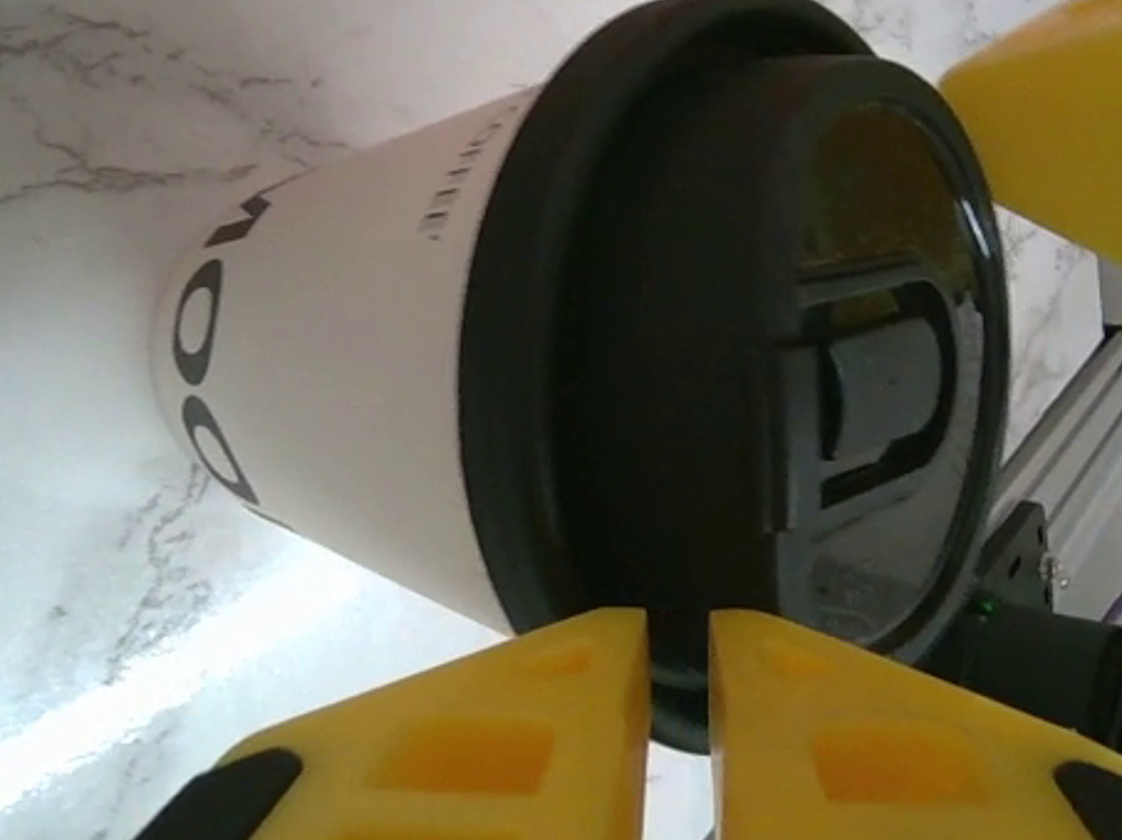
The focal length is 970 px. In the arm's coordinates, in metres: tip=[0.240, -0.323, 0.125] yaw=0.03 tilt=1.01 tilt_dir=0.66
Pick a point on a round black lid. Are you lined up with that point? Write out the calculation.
Round black lid: at (734, 390)
Going straight down, the gripper lands at: (649, 649)
Offset right in the picture ≈ 0.004 m
Offset up in the picture ≈ 0.026 m
Picture right, in the arm's axes = (cos(yaw), sin(yaw)) = (cos(0.03), sin(0.03)) = (1.000, 0.030)
Picture up, in the arm's axes = (-sin(yaw), cos(yaw)) = (-0.030, 1.000)
Move = offset right * picture right + offset up * picture up = 0.004 * (1.000, 0.030) + 0.026 * (-0.030, 1.000) = (0.003, 0.026) m
New position = tip + move = (0.240, -0.323) + (0.003, 0.026) = (0.243, -0.297) m
Distance to move = sqrt(0.003^2 + 0.026^2) = 0.026 m
Lined up (within 0.02 m)? 0.026 >= 0.02, so no
